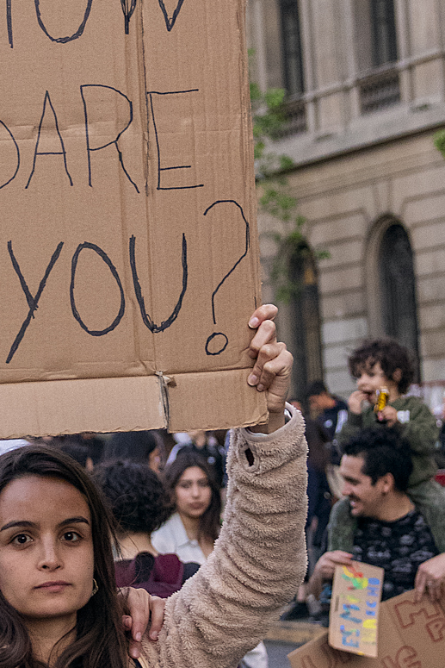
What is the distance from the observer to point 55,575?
307 centimetres

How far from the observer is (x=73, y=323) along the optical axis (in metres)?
2.81

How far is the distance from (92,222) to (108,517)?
64 cm

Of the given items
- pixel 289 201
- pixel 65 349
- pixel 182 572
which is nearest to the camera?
pixel 65 349

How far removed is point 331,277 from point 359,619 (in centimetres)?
2472

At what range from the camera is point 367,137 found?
28.8 metres

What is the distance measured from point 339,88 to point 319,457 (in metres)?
15.1

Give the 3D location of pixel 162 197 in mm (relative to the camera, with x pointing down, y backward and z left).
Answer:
(-215, -2874, 96)

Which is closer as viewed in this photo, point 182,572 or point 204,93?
point 204,93

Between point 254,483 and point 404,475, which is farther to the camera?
point 404,475

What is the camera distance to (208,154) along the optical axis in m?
2.90

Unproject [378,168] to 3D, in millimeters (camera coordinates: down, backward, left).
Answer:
(-2585, -28724, -2430)

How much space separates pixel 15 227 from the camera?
2804mm

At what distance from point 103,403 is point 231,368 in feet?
0.74

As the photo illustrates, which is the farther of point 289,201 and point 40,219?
point 289,201

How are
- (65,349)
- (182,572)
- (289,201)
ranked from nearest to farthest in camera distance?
(65,349), (182,572), (289,201)

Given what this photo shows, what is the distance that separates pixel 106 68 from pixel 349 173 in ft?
88.0

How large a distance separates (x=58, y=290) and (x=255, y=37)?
101ft

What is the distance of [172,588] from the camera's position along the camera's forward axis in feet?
18.4

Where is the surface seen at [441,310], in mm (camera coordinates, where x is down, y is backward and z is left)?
(-340, -27244, -3254)

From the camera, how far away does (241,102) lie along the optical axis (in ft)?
9.63

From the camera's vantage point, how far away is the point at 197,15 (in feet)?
9.51

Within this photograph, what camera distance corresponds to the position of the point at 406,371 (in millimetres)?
8285
